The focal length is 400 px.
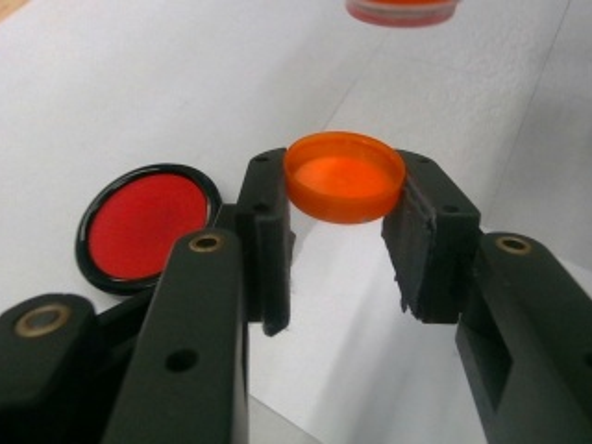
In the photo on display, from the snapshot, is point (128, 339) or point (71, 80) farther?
point (71, 80)

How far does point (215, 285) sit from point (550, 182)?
0.171 m

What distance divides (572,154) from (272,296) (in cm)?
17.3

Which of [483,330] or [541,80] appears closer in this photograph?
[483,330]

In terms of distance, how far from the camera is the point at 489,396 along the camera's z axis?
0.070 meters

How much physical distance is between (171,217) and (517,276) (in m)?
0.151

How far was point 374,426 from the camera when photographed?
0.138m

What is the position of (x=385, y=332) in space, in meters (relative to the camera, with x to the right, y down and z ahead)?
(0.035, 0.043, 0.154)

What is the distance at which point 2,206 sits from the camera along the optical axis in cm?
22.1

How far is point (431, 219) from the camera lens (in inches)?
3.30

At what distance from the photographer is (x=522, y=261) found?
0.072 metres

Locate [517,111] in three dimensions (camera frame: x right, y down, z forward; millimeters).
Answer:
(113, -57, 201)

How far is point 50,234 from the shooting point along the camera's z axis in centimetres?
20.6

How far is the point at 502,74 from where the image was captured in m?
0.216

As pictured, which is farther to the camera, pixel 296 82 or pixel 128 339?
pixel 296 82

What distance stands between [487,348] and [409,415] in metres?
0.075

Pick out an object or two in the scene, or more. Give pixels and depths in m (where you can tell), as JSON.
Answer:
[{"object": "shallow orange cap", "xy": [345, 176]}, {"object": "red disc", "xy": [147, 226], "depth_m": 0.184}]

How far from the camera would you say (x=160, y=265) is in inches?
6.77
